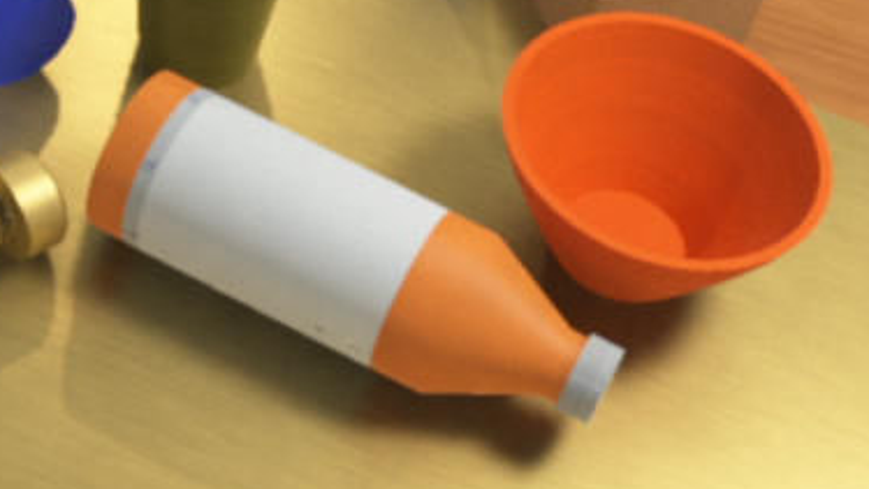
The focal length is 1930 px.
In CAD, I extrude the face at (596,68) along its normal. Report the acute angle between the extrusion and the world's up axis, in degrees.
64
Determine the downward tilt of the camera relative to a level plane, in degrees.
49
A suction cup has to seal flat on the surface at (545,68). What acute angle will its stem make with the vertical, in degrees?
68
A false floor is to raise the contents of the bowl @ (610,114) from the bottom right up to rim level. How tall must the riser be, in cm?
6
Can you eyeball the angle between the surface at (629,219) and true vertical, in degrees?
90
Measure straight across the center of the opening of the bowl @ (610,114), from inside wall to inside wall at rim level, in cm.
12
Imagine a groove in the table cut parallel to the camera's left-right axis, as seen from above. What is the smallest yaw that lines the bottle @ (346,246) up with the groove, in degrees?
25
